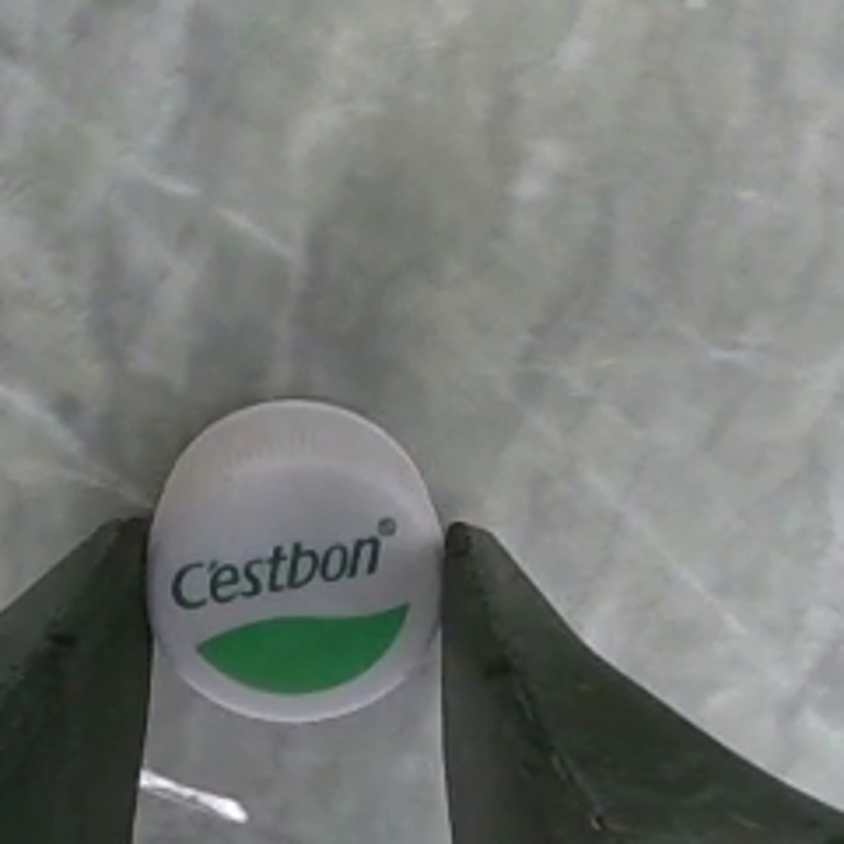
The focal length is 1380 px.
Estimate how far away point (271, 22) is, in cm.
13.6
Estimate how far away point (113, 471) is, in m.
0.151
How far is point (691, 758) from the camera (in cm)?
8.4
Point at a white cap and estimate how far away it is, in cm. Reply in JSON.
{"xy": [295, 527], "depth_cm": 13.8}
